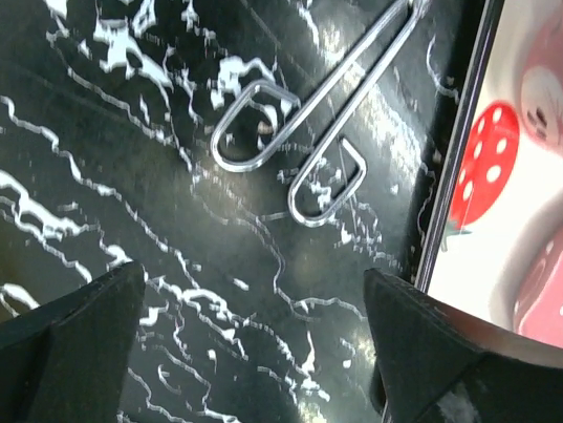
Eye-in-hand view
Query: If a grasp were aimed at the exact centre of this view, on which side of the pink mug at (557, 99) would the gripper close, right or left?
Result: left
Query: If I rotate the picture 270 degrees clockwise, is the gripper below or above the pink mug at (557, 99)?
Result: below
